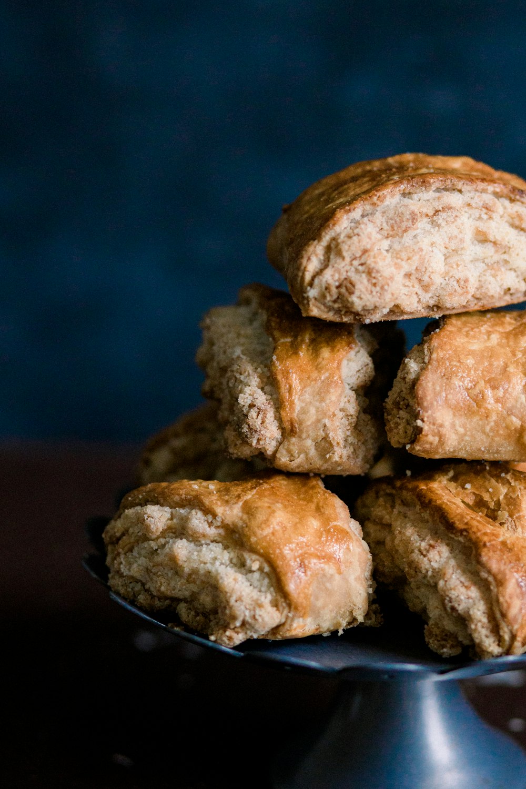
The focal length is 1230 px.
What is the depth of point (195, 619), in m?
0.318
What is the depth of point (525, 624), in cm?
30.0
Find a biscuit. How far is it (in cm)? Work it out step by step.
Position in the image: (241, 558)
Endpoints: (104, 539), (371, 569)
Span in the image = √((371 - 104)² + (569 - 539)²) = 269 px
True span ≈ 7.0 cm
Distance = focal length × true span / span in the image = 1230 × 7.0 / 269 = 32.0 cm
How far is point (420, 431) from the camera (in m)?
0.319
